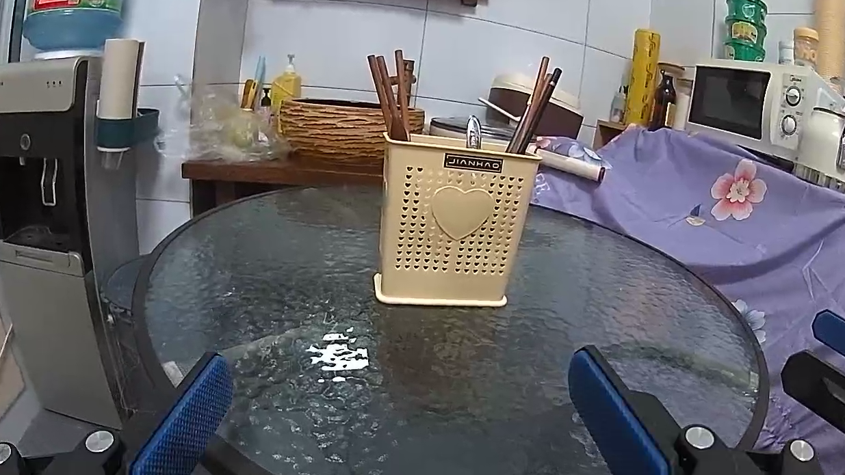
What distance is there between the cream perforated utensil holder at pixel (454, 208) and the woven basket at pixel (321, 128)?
65.4 cm
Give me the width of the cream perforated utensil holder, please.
13.5 cm
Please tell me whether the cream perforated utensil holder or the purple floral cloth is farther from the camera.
The purple floral cloth
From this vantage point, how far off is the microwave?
88.8 cm
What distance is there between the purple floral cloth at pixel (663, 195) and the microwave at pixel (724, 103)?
36.3 cm
